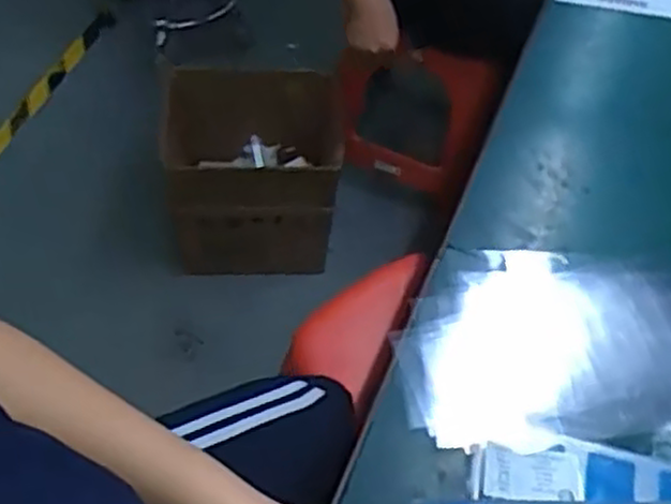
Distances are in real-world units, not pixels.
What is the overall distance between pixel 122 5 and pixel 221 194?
0.80 meters

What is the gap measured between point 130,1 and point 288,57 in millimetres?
427

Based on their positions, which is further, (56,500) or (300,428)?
(300,428)

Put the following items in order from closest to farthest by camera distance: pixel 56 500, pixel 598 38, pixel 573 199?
pixel 56 500 < pixel 573 199 < pixel 598 38

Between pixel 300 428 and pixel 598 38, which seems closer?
pixel 300 428

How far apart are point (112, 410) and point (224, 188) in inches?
37.04

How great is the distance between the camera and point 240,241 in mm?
1514

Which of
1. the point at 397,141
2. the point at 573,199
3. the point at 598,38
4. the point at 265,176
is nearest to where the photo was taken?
the point at 573,199

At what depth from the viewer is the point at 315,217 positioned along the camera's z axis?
1.42m

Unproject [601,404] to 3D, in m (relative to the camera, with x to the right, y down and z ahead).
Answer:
(0.251, 0.144, 0.766)

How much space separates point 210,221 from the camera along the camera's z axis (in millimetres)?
1469

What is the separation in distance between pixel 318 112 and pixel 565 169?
67.5cm

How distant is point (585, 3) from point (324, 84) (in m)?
0.54

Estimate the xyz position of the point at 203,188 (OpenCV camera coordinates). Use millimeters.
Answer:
(-232, -112, 1388)

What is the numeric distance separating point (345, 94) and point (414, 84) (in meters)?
0.37

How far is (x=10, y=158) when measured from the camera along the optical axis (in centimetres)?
170.3

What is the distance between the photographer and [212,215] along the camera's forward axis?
1.44 meters

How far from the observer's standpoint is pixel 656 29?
103.4cm

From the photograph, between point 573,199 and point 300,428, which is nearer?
point 300,428

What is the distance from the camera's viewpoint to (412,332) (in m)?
0.79

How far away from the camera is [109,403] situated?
1.532 ft

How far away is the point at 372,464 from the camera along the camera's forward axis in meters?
0.74

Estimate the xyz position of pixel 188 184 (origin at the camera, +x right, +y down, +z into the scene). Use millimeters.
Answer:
(-257, -117, 1383)
